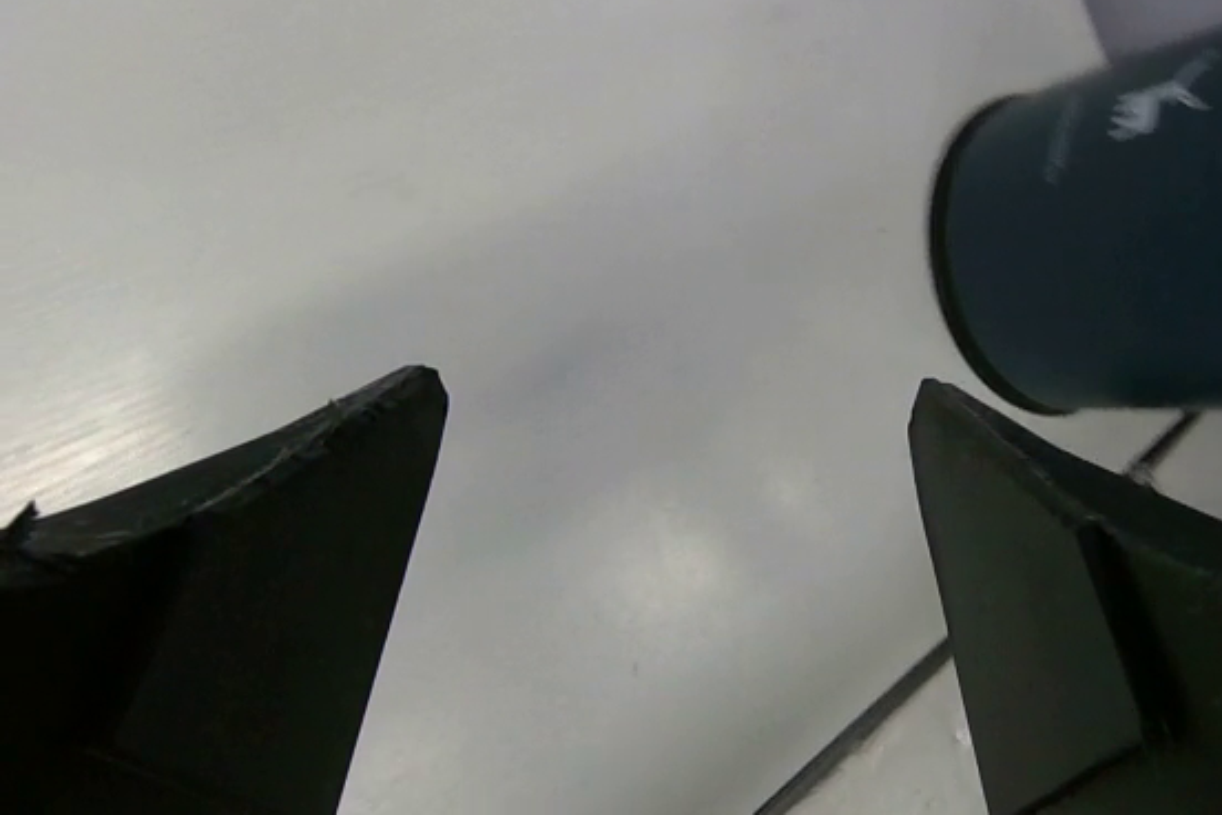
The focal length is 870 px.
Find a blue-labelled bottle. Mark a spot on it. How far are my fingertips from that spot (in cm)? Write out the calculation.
Where the fingertips would meet: pixel (672, 389), depth: about 14.9 cm
Blue-labelled bottle: pixel (1178, 227), depth: about 42.7 cm
Forward = object depth - fingertip depth = 42.7 - 14.9 = 27.8 cm
Right of the fingertips: about 23.8 cm
Down from the fingertips: about -4.9 cm
Total distance = sqrt(forward^2 + right^2 + down^2) = sqrt(27.8^2 + 23.8^2 + (-4.9)^2) = 36.9 cm
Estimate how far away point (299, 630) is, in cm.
10.0
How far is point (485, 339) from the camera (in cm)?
42.3
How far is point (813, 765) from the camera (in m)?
0.487
